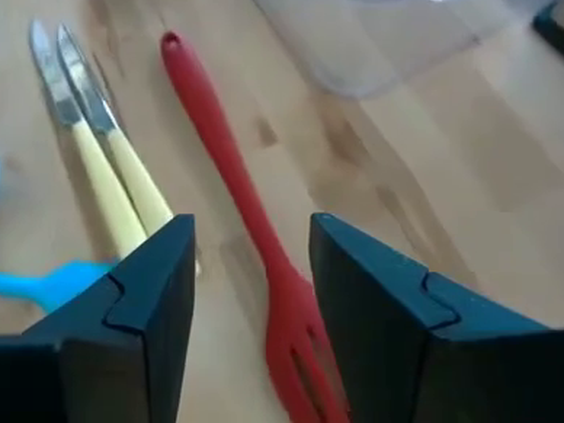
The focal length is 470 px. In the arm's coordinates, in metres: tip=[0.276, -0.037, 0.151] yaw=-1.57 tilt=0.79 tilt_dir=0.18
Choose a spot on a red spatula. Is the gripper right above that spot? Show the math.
Red spatula: at (298, 352)
Where the gripper would land: (292, 310)
Error right in the picture ≈ 0.002 m
Error up in the picture ≈ -0.020 m
Picture right, in the arm's axes = (cos(yaw), sin(yaw)) = (cos(-1.57), sin(-1.57)) = (0.001, -1.000)
Picture up, in the arm's axes = (-sin(yaw), cos(yaw)) = (1.000, 0.001)
Move = error right * picture right + error up * picture up = 0.002 * (0.001, -1.000) + (-0.020) * (1.000, 0.001) = (-0.020, -0.002) m
New position = tip + move = (0.276, -0.037) + (-0.020, -0.002) = (0.256, -0.039) m
Distance to move = sqrt((-0.020)^2 + (-0.002)^2) = 0.02010 m
Lined up (within 0.02 m)? 0.02010 >= 0.02, so no
